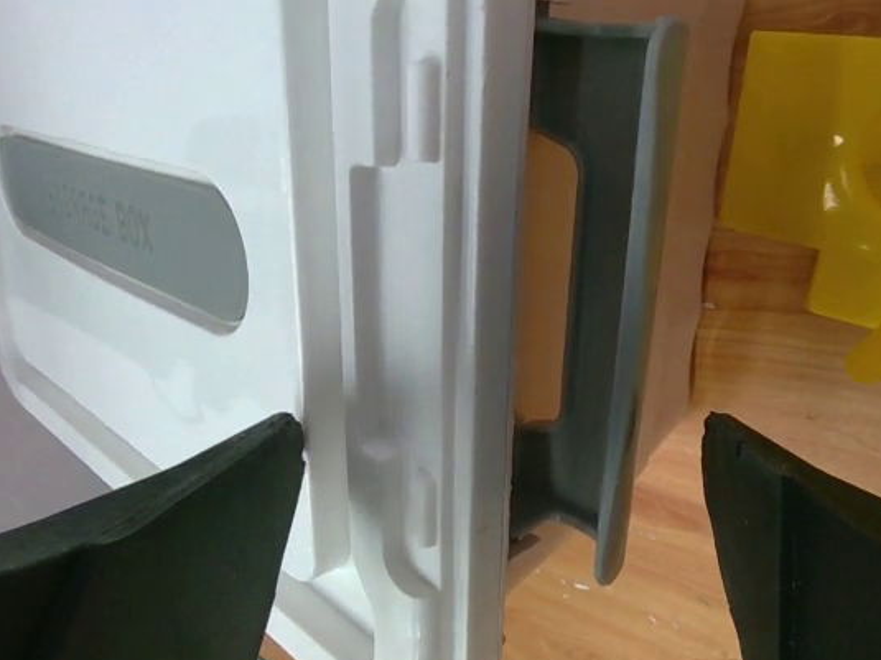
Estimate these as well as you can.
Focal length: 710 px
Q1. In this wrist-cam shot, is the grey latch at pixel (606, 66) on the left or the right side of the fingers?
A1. right

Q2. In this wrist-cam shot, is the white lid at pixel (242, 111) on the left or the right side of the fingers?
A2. left

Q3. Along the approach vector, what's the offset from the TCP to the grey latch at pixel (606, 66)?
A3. approx. 33 mm

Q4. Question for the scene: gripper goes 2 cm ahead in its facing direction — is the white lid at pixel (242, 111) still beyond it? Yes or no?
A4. yes

